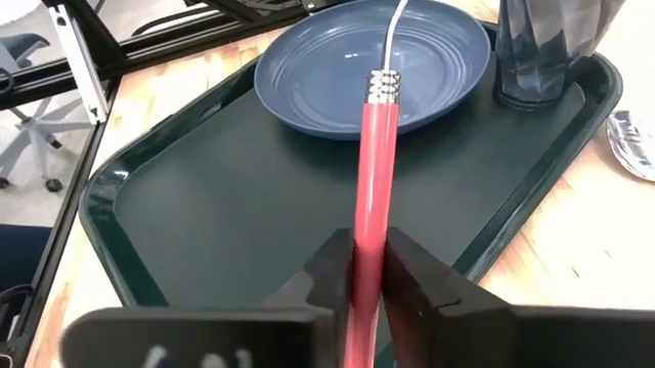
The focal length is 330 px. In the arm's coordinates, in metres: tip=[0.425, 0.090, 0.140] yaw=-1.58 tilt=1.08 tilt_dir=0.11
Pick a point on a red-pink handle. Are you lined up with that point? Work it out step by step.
Red-pink handle: at (376, 148)
Where the gripper would land if lowered vertically: (363, 242)
Offset right in the image ~ 0.009 m
Offset up in the image ~ 0.009 m
Image right, in the arm's axes = (cos(yaw), sin(yaw)) = (cos(-1.58), sin(-1.58)) = (-0.009, -1.000)
Image up, in the arm's axes = (-sin(yaw), cos(yaw)) = (1.000, -0.009)
Move = offset right * image right + offset up * image up = 0.009 * (-0.009, -1.000) + 0.009 * (1.000, -0.009) = (0.009, -0.009) m
Goal = tip + move = (0.425, 0.090) + (0.009, -0.009) = (0.434, 0.081) m
Length of the move = sqrt(0.009**2 + (-0.009)**2) = 0.013 m
Lined up (within 0.02 m)? 0.013 < 0.02, so yes
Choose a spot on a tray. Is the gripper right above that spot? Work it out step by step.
Tray: at (217, 200)
Where the gripper would land if lowered vertically: (363, 242)
Offset right in the image ~ -0.151 m
Offset up in the image ~ 0.140 m
Image right, in the arm's axes = (cos(yaw), sin(yaw)) = (cos(-1.58), sin(-1.58)) = (-0.009, -1.000)
Image up, in the arm's axes = (-sin(yaw), cos(yaw)) = (1.000, -0.009)
Move = offset right * image right + offset up * image up = -0.151 * (-0.009, -1.000) + 0.140 * (1.000, -0.009) = (0.141, 0.150) m
Goal = tip + move = (0.425, 0.090) + (0.141, 0.150) = (0.566, 0.240) m
Length of the move = sqrt(0.141**2 + 0.150**2) = 0.206 m
Lined up (within 0.02 m)? 0.206 >= 0.02, so no
